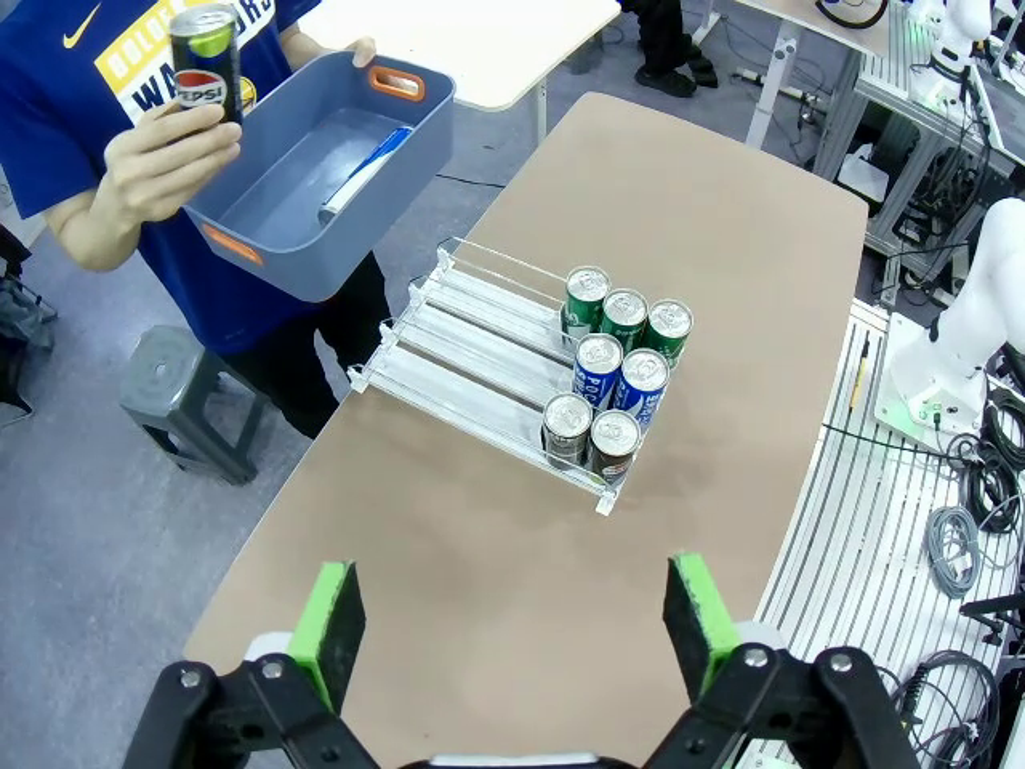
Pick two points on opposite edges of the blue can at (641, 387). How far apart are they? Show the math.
Actual size ≈ 5.1 cm
Endpoints: (618, 379), (662, 394)
Size in the image = √((662 - 618)² + (394 - 379)²) = 46 px
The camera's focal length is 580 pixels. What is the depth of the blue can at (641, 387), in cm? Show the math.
Depth = focal length · actual size / size in the image = 580 · 5.1 / 46 = 64.3 cm
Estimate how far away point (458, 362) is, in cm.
76.9
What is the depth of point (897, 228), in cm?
175.7
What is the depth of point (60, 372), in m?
1.823
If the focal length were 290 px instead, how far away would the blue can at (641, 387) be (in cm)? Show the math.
Depth = focal length · actual size / size in the image = 290 · 5.1 / 46 = 32.2 cm
